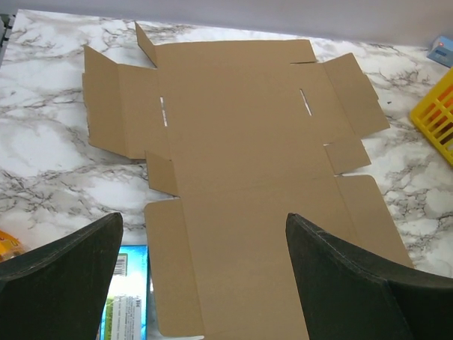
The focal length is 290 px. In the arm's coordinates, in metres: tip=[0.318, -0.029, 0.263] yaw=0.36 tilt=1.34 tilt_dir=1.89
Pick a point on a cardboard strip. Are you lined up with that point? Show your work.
Cardboard strip: pixel (179, 314)
Spot straight below the gripper: (178, 285)
Error right in the picture ≈ 0.003 m
Error up in the picture ≈ -0.033 m
Picture right, in the arm's axes = (cos(yaw), sin(yaw)) = (cos(0.36), sin(0.36)) = (0.936, 0.352)
Picture up, in the arm's axes = (-sin(yaw), cos(yaw)) = (-0.352, 0.936)
Move = error right × picture right + error up × picture up = 0.003 × (0.936, 0.352) + (-0.033) × (-0.352, 0.936) = (0.014, -0.030) m
Target = tip + move = (0.318, -0.029) + (0.014, -0.030) = (0.332, -0.059) m
Distance to move = √(0.014² + (-0.030)²) = 0.033 m
Lined up (within 0.02 m)? 0.033 ≥ 0.02, so no
